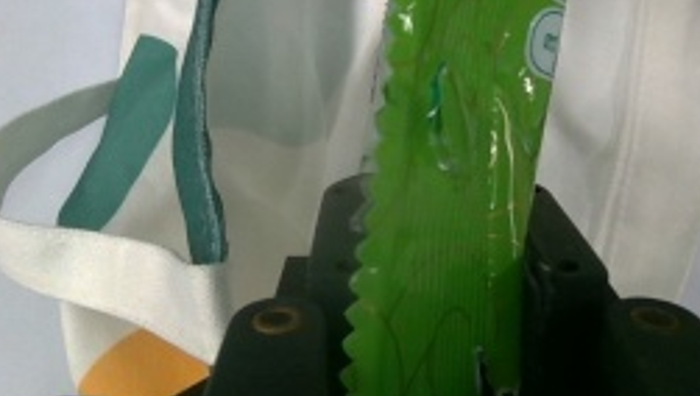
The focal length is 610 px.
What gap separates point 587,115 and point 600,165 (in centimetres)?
1.9

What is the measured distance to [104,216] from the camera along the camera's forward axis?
0.739 ft

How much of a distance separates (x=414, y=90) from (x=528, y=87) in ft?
0.072

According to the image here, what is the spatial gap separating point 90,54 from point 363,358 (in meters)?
0.280

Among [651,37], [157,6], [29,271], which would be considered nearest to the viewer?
[29,271]

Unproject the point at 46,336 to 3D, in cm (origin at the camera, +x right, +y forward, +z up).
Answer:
(-14.1, 28.7, -6.4)

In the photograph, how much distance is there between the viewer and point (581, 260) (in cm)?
8.0

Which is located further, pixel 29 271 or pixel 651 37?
pixel 651 37

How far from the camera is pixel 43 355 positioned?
0.938 feet

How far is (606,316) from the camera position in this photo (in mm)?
75

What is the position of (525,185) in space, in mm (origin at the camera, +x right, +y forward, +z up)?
(25, 86, 2)

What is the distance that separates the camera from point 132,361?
8.81 inches

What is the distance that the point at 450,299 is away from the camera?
7.8 centimetres

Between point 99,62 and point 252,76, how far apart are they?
12.3cm

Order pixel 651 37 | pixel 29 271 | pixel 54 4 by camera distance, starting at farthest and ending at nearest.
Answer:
pixel 54 4 > pixel 651 37 > pixel 29 271

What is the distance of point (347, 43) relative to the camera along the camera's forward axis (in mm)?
257

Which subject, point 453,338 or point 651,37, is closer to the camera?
point 453,338

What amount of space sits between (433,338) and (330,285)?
1.5 cm

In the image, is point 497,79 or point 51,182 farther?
point 51,182

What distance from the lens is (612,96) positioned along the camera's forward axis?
21.3cm

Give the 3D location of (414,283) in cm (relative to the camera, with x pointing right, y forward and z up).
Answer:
(0.8, 7.4, -1.0)

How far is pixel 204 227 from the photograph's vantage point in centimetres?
16.0

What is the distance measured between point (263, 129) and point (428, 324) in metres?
0.161
